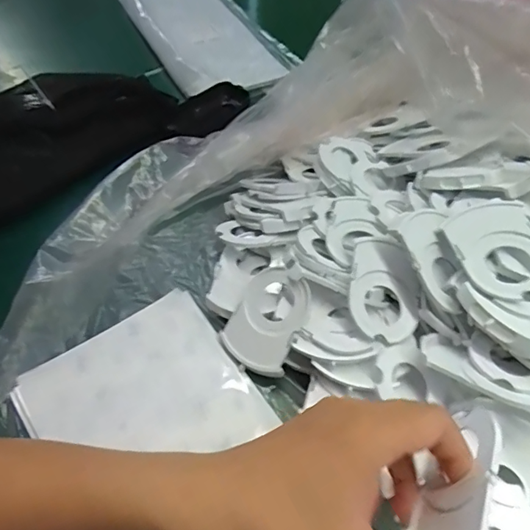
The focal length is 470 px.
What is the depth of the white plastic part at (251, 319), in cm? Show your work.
Endpoints: (294, 268), (250, 370)
True size ≈ 8.3 cm
Size in the image = √((294 - 250)² + (370 - 268)²) = 111 px
Distance = focal length · true size / size in the image = 470 · 8.3 / 111 = 35.1 cm
